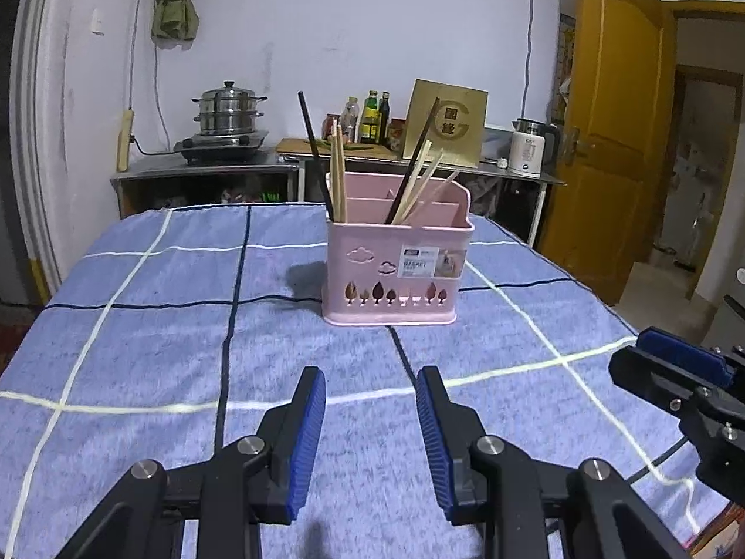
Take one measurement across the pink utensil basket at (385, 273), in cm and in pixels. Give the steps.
Actual span ≈ 14.0 cm
Edge pixels: (327, 247), (466, 257)
Span in pixels = √((466 - 327)² + (257 - 247)²) = 139 px
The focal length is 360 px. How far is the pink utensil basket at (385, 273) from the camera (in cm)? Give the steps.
Distance = focal length × actual span / span in pixels = 360 × 14.0 / 139 = 36.3 cm
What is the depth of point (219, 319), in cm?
35.0
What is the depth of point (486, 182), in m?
1.558
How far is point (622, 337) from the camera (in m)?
0.381
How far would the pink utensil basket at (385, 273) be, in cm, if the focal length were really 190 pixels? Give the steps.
Distance = focal length × actual span / span in pixels = 190 × 14.0 / 139 = 19.1 cm
